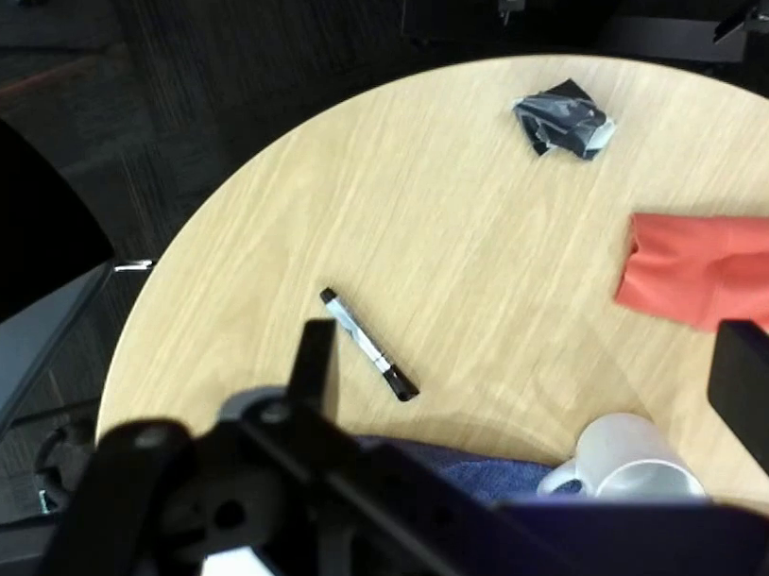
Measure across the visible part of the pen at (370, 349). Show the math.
Actual size ≈ 13.6 cm
Opposite edges: (321, 291), (412, 399)
Size in pixels = sqrt((412 - 321)^2 + (399 - 291)^2) = 141 px
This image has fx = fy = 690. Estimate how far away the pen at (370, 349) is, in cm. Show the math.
Depth = focal length * actual size / size in pixels = 690 * 13.6 / 141 = 66.6 cm
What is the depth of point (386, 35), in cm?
130.2
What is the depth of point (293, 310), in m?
0.683
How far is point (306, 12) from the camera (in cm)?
131.2
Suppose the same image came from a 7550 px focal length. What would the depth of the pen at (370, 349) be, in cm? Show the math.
Depth = focal length * actual size / size in pixels = 7550 * 13.6 / 141 = 728.2 cm
